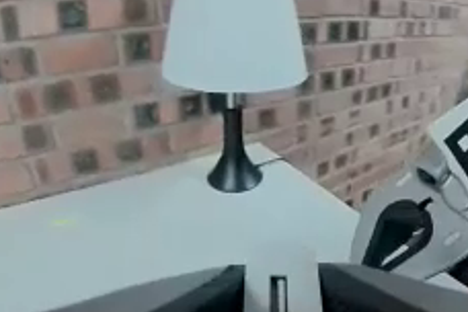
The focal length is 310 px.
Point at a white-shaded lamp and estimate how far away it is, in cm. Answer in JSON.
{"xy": [237, 21], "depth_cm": 36.5}
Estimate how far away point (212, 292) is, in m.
0.084
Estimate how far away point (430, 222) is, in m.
0.221
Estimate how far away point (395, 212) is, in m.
0.252
